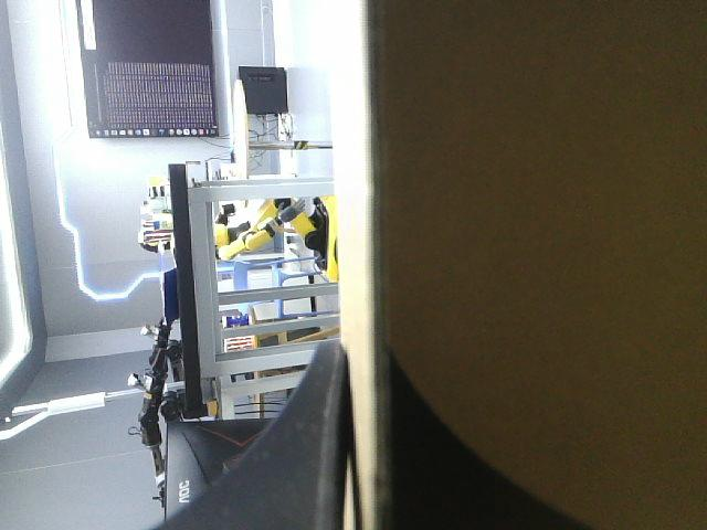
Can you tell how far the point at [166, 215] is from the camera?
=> roughly 94.5 in
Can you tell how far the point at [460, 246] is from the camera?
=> roughly 3.5 in
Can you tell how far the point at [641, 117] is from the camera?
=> roughly 3.4 in
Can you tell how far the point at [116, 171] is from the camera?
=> roughly 198.1 in
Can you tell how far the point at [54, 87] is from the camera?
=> roughly 189.4 in
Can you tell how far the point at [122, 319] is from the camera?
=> roughly 205.6 in
